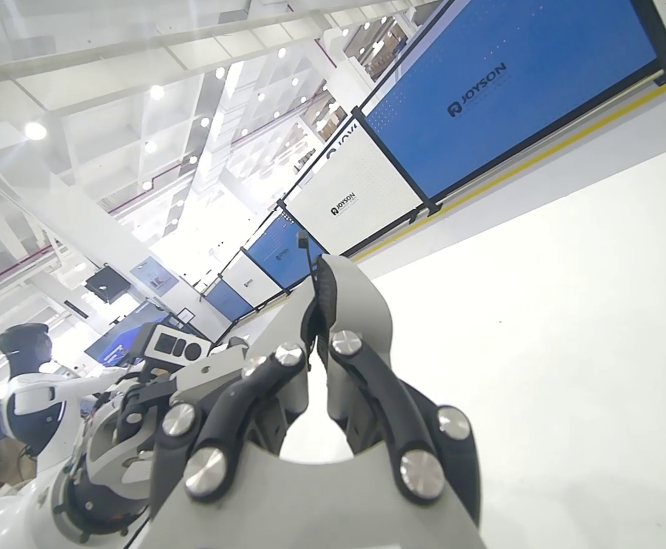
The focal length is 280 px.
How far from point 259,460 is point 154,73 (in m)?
4.408

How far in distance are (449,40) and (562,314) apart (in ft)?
6.114

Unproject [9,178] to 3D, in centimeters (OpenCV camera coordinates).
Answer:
(-326.7, -97.7, 287.9)

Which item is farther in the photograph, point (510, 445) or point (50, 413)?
point (50, 413)

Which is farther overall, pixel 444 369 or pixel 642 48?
pixel 642 48

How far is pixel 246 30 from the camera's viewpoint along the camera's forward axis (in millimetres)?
3861

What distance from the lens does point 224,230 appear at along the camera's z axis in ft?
17.398

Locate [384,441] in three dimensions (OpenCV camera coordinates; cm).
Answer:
(1.3, 4.1, 6.7)

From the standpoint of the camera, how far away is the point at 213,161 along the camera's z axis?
17.083 feet

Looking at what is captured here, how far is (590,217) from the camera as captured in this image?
1.086 feet

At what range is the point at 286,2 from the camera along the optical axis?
4175 mm

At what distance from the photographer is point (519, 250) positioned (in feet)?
1.243

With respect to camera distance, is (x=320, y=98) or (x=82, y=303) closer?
(x=82, y=303)

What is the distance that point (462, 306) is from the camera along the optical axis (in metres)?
0.381

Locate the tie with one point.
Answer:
(306,254)

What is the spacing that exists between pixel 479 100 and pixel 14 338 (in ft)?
8.463

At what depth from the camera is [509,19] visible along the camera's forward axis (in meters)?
1.373

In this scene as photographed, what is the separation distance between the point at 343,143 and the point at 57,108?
290.4cm
